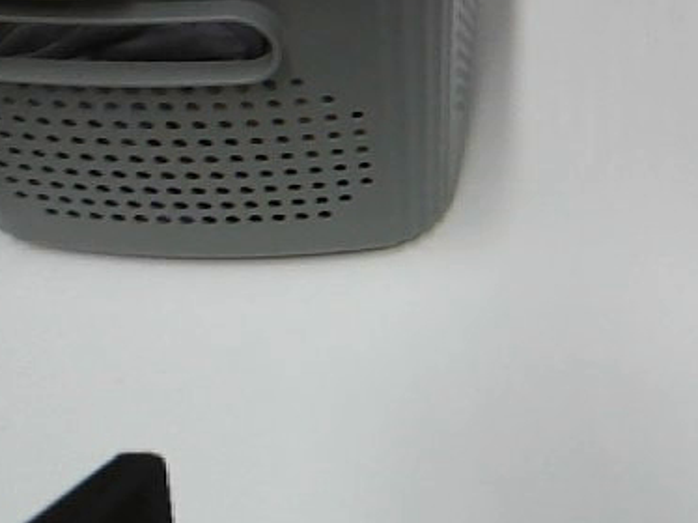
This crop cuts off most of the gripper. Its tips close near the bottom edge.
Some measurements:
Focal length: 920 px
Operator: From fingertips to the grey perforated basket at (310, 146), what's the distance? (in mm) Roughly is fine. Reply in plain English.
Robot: Close to 265mm.
